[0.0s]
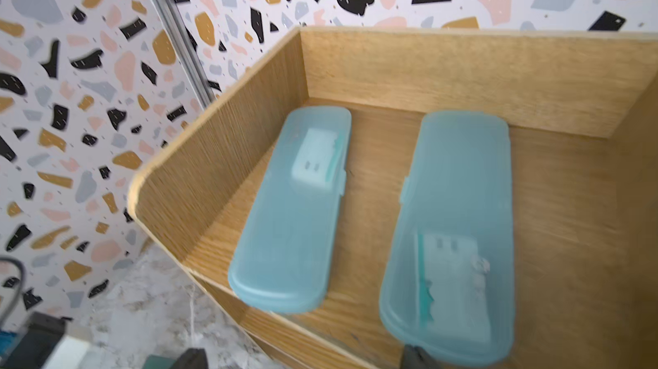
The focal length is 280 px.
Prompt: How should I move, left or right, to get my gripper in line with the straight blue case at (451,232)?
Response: right

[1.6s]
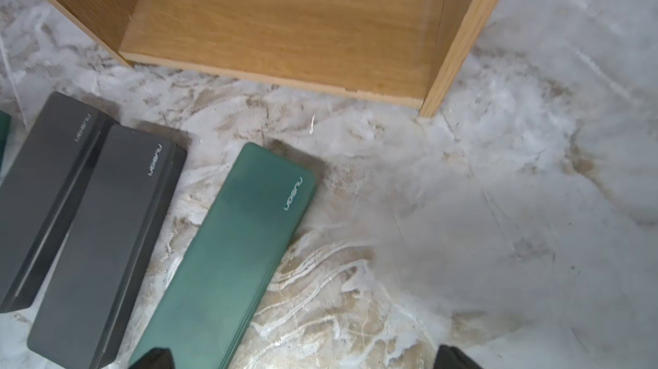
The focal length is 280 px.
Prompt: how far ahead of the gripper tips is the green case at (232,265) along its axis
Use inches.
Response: 4.4

